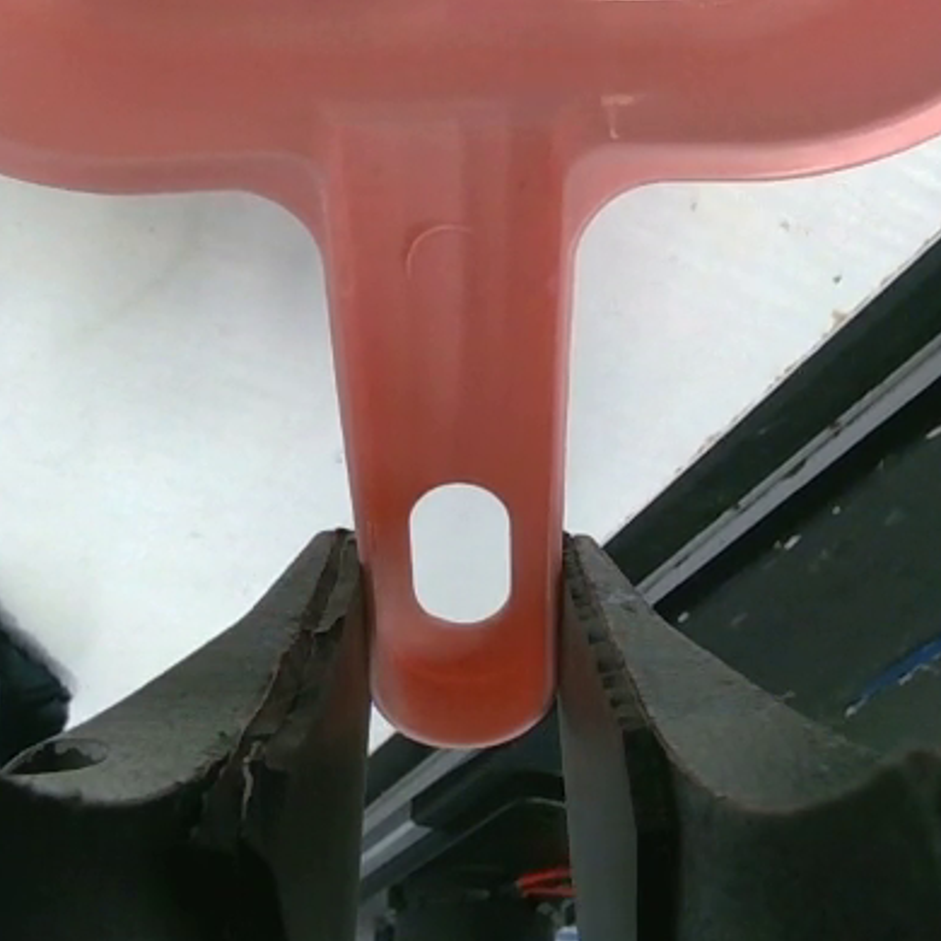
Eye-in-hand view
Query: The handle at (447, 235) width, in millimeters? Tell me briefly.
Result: The width of the handle at (447, 235) is 26 millimeters.
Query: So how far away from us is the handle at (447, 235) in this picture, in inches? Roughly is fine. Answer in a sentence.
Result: From the viewpoint of this photo, the handle at (447, 235) is 5 inches away.
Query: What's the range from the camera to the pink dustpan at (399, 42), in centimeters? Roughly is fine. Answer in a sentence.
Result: Relative to the camera, the pink dustpan at (399, 42) sits at a depth of 12 centimeters.
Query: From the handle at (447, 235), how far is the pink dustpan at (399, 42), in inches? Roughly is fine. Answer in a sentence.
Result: The segment joining the handle at (447, 235) and the pink dustpan at (399, 42) has a length of 1 inch.
